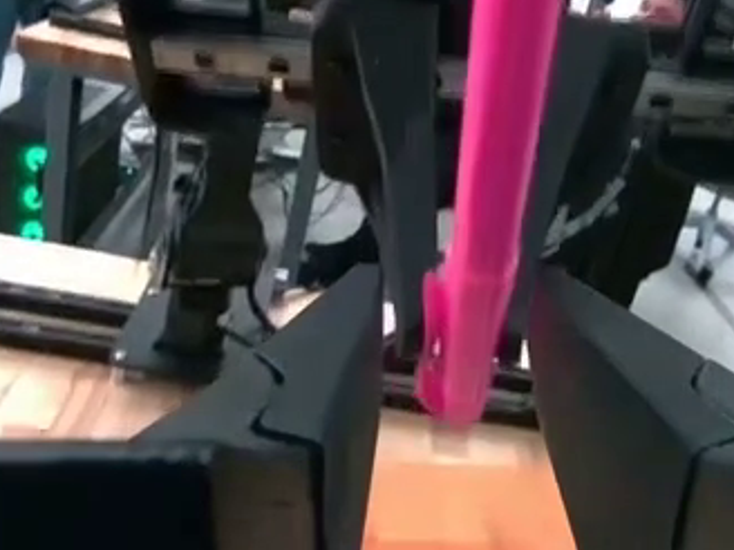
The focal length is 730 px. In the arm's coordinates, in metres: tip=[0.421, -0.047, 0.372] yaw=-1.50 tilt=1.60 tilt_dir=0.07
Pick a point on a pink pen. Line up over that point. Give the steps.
Pink pen: at (493, 168)
Going straight down, the gripper lands at: (468, 302)
Error right in the picture ≈ -0.004 m
Error up in the picture ≈ -0.013 m (measured in the arm's xy plane; from this camera angle, the point appears above the landing spot)
Picture right, in the arm's axes = (cos(yaw), sin(yaw)) = (cos(-1.50), sin(-1.50)) = (0.071, -0.997)
Picture up, in the arm's axes = (-sin(yaw), cos(yaw)) = (0.997, 0.071)
Move = error right * picture right + error up * picture up = -0.004 * (0.071, -0.997) + (-0.013) * (0.997, 0.071) = (-0.013, 0.003) m
New position = tip + move = (0.421, -0.047) + (-0.013, 0.003) = (0.408, -0.044) m
Length of the move = sqrt((-0.013)^2 + 0.003^2) = 0.013 m
Lined up before moving (within 0.02 m)? 0.013 < 0.02, so yes
